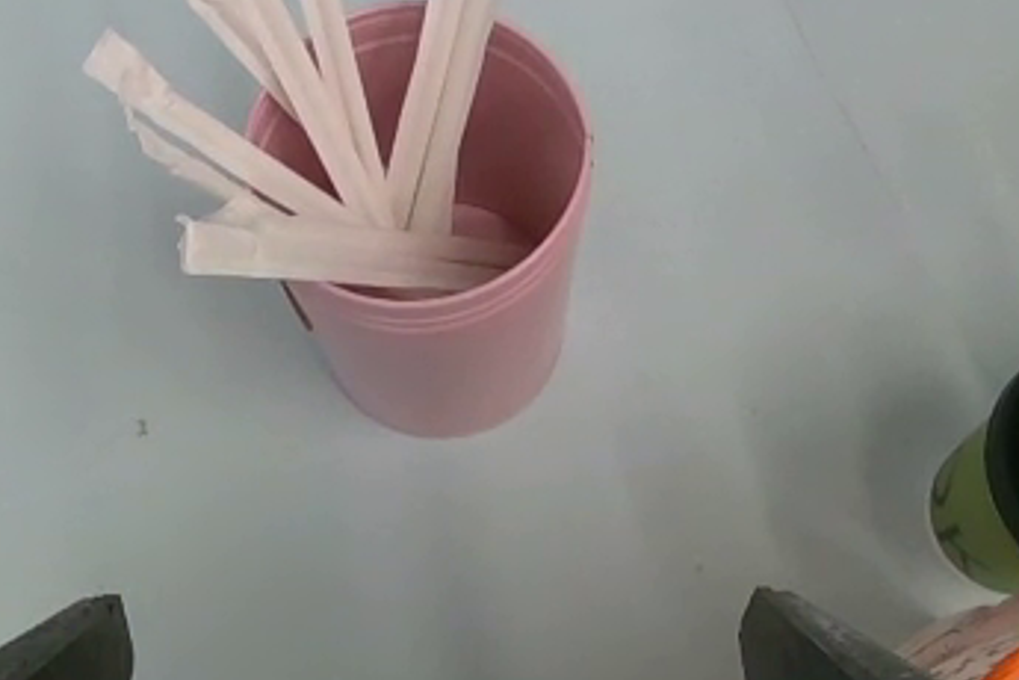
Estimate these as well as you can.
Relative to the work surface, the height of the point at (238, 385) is 0.0 inches.
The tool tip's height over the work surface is 12.8 inches.
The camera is 18.7 inches above the work surface.
